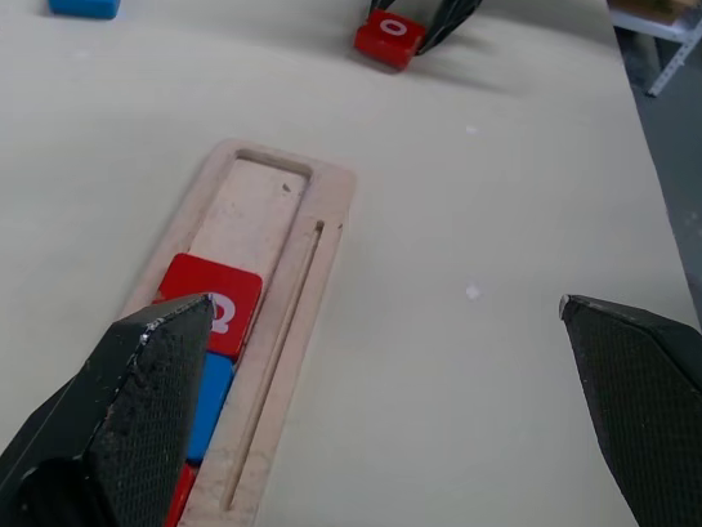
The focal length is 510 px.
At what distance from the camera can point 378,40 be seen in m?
0.257

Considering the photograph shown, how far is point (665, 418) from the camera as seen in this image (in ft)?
0.232

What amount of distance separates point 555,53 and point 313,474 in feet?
0.894

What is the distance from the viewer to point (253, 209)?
19.4 cm

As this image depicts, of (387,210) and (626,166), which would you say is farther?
(626,166)

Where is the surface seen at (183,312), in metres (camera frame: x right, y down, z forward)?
(-0.029, 0.008, 0.087)

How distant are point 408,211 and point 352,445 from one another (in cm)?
9.7

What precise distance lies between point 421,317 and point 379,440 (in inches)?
1.85

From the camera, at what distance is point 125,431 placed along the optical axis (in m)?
0.065

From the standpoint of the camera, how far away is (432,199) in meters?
0.213

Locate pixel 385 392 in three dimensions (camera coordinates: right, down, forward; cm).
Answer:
(1.1, 4.1, 16.1)

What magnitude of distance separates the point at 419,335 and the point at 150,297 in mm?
91

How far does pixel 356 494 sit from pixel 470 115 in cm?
18.4

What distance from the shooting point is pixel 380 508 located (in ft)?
0.462

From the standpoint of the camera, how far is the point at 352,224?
19.8cm

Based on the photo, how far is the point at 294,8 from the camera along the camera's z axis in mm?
276

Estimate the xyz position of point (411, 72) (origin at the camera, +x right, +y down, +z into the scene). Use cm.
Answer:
(3.1, -9.7, 26.1)

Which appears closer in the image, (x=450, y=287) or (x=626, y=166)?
(x=450, y=287)

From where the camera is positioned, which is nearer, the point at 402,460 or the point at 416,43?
the point at 402,460

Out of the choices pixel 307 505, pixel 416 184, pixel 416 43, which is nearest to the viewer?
pixel 307 505

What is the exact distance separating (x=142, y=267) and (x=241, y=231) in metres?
0.037

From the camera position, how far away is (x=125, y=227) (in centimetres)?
18.2

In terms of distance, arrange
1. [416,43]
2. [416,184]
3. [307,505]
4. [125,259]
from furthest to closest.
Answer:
[416,43]
[416,184]
[125,259]
[307,505]
